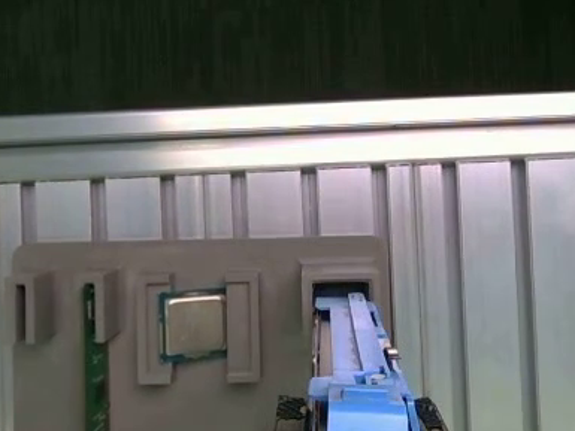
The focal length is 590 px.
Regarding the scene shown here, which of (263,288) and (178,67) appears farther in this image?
(178,67)

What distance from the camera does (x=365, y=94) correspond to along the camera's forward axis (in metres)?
1.143

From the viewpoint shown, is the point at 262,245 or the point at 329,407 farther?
the point at 262,245

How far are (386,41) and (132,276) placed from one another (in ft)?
3.065

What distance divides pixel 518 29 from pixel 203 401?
1.054 metres

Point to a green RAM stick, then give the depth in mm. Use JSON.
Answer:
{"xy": [96, 387], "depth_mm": 322}

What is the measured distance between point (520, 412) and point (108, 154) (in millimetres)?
274

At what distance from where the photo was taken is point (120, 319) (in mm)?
326

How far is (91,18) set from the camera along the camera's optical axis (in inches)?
45.53

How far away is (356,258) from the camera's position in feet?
1.052

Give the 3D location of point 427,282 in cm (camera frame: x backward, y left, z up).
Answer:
(-33.2, -7.9, -3.7)

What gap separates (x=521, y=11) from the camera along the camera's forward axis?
3.682ft

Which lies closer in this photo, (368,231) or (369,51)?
(368,231)

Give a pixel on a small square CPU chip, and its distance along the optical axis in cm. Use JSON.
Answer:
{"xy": [194, 325], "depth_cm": 32.1}

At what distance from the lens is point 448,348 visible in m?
0.333

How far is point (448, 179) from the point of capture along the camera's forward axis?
0.331 meters

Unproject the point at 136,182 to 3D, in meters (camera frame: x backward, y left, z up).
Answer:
(-0.337, 0.084, 0.019)

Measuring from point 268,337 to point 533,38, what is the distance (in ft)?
3.384

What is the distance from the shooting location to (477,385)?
1.092ft
